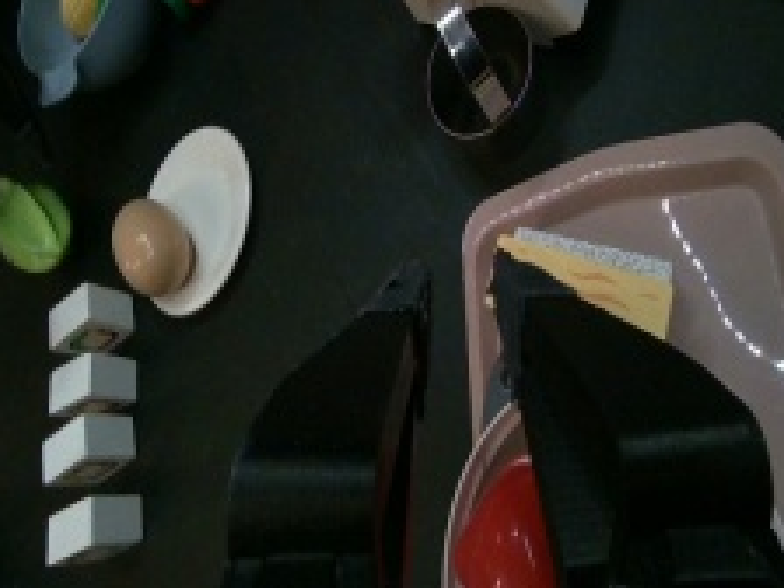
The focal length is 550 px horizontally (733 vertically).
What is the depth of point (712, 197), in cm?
29.6
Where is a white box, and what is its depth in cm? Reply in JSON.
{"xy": [99, 526], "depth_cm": 38.1}
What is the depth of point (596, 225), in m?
0.32
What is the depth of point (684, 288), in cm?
29.0
